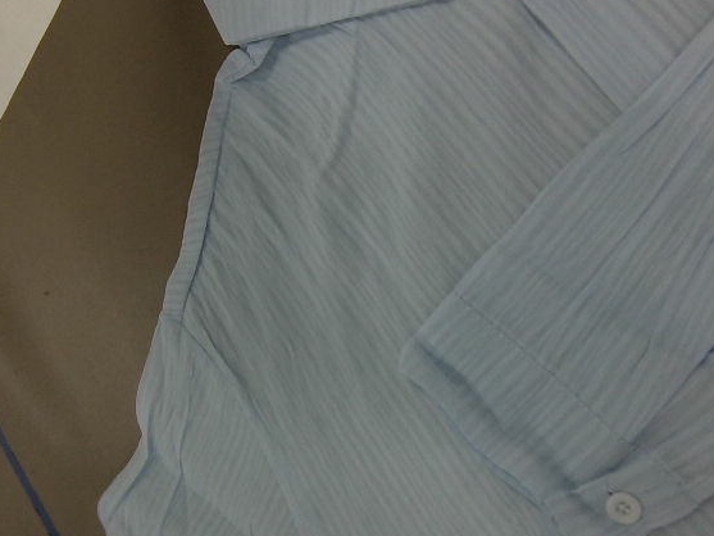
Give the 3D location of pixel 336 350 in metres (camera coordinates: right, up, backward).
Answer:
(-0.010, -0.041, -0.294)

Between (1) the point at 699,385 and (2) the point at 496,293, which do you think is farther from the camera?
(2) the point at 496,293

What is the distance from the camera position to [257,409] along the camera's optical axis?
320 mm

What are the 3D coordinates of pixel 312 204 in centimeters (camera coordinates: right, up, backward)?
(-2.2, 3.2, -29.5)

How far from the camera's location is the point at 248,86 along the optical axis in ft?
1.017

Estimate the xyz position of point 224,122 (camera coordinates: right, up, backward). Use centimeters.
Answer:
(-7.1, 7.9, -31.8)

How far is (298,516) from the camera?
0.309 metres

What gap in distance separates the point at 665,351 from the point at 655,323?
11 millimetres

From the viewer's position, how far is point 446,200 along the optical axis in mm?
263

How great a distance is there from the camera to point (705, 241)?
0.217 m

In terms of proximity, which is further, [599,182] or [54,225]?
[54,225]

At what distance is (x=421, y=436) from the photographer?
0.274 m

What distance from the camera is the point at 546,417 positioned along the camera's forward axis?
0.244 metres

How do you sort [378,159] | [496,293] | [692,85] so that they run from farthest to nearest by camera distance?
[378,159], [496,293], [692,85]

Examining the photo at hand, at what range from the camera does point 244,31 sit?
0.304 meters

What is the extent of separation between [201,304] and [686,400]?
239 mm

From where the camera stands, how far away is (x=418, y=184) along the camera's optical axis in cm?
26.8

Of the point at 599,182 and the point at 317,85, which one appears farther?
the point at 317,85

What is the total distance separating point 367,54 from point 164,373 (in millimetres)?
215

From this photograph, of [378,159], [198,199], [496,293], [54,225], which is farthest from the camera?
[54,225]

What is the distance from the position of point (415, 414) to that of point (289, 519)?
9.9 centimetres

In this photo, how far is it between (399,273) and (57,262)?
0.249m

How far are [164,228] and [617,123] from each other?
24.3 cm
